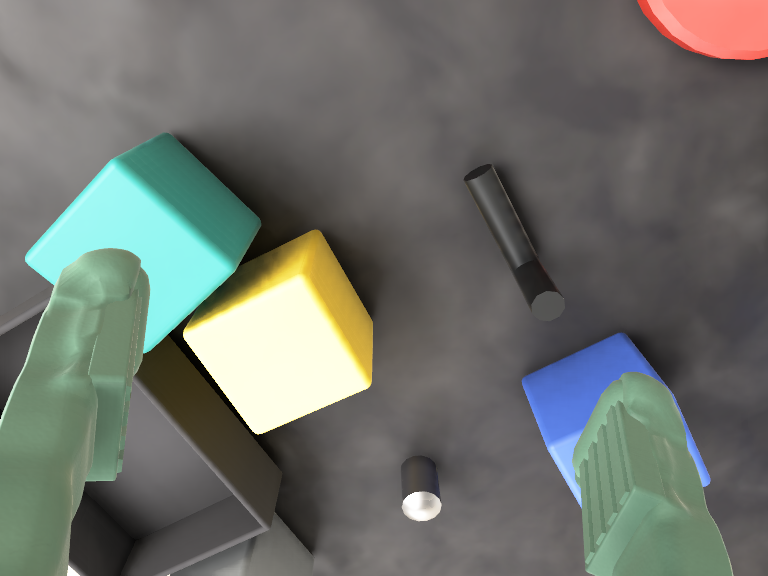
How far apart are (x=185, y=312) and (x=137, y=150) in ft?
0.180

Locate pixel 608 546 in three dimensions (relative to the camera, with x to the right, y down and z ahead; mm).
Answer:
(40, 47, 106)

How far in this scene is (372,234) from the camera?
0.239 metres

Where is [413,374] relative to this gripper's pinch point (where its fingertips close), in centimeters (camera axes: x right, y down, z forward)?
(1.5, 2.1, 13.2)

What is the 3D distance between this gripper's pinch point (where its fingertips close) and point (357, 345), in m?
0.080

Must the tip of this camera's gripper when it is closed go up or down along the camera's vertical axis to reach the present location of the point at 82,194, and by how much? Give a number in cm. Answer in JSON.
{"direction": "up", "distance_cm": 4.7}

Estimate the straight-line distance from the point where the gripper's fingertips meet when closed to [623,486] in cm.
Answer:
5.6

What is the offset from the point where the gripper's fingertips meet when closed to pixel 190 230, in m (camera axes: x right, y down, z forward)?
(-0.059, -0.036, 0.051)

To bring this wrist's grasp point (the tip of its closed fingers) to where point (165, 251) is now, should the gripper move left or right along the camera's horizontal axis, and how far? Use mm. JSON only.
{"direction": "left", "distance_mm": 68}

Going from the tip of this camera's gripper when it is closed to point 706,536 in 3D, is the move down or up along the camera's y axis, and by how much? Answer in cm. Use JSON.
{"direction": "down", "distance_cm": 2.3}

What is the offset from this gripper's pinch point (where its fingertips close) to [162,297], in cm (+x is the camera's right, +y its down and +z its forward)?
(-7.2, -1.5, 6.0)

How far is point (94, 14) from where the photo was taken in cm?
20.5

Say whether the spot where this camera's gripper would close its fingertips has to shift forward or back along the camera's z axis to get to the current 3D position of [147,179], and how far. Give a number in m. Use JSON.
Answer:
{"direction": "forward", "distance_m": 0.048}

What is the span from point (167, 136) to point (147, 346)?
0.252 ft

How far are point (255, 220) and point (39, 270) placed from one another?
0.247 feet

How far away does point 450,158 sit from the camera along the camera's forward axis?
0.227m

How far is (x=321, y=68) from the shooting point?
0.698 ft

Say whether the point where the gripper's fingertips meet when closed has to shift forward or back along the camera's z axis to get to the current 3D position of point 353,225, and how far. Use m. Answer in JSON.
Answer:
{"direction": "forward", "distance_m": 0.103}

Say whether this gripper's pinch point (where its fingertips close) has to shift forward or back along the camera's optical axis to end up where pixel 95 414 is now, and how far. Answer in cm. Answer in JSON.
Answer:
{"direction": "back", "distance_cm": 4.4}

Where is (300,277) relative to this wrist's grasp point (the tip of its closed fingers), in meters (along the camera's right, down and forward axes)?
(-0.026, -0.021, 0.059)
